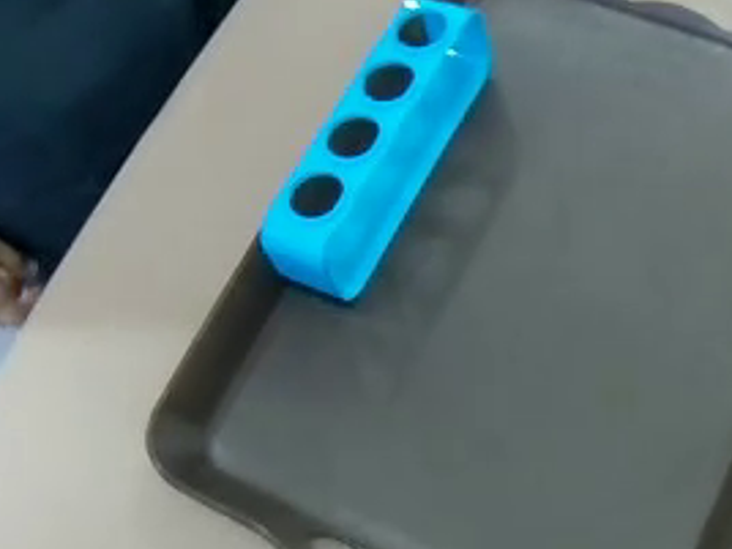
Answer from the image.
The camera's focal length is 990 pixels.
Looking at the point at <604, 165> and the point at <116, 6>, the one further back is the point at <116, 6>.
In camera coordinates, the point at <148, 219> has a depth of 587mm.
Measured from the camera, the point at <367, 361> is 509mm away.
